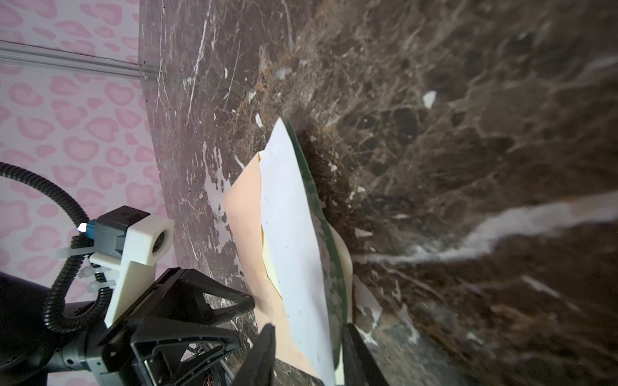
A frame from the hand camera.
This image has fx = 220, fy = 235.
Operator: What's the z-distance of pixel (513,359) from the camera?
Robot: About 0.069 m
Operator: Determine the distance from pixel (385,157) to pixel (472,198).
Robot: About 0.033 m
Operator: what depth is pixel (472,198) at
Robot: About 0.071 m
